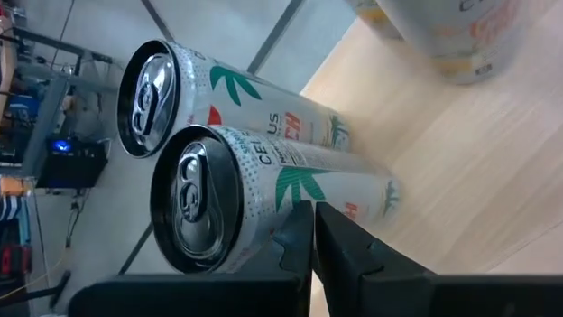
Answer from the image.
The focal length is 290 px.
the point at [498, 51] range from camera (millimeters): 147
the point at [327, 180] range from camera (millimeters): 126
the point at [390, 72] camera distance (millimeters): 218
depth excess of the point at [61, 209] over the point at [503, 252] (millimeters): 3374
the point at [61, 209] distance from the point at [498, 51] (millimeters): 4434
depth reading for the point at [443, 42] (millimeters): 129
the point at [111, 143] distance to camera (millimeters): 2855
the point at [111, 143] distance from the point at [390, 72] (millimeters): 3158
